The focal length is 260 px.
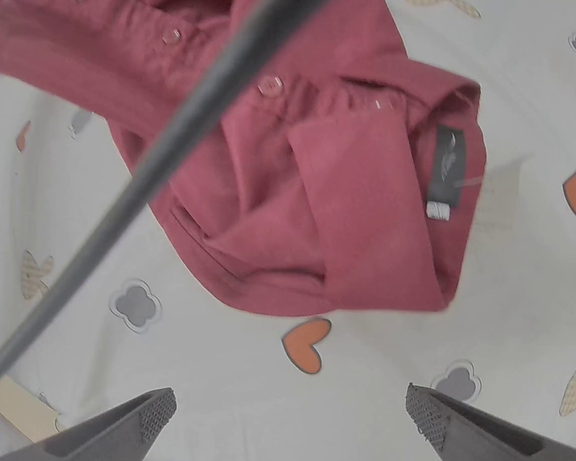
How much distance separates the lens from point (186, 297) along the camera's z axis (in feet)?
0.627

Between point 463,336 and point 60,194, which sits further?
point 60,194

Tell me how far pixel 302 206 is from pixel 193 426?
216mm

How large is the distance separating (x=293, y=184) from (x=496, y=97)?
19.1 centimetres

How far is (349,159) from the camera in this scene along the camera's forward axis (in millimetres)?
106

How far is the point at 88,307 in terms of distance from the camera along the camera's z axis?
0.207 m

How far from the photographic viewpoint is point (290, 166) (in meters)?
0.125

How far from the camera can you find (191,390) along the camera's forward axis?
0.186 metres

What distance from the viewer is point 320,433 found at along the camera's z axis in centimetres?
16.8

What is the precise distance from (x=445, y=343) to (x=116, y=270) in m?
0.275

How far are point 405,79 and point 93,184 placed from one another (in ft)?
0.865

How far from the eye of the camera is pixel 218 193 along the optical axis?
5.41 inches

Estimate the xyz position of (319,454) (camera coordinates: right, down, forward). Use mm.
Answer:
(26, 183, 166)

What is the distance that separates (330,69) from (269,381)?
21.1 centimetres

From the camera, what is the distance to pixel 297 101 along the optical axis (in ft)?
0.407

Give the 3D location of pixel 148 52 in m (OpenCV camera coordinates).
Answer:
(-0.097, -0.127, 0.153)

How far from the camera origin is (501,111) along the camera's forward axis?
163mm

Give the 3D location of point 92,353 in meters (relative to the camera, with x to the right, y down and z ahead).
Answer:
(-0.197, 0.116, 0.204)

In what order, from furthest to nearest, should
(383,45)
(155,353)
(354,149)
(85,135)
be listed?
(85,135) → (155,353) → (383,45) → (354,149)

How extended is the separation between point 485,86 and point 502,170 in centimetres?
7.1

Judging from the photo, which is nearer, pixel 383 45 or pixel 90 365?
pixel 383 45

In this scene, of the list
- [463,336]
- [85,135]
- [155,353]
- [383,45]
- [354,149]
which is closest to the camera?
[354,149]

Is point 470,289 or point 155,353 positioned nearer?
point 470,289
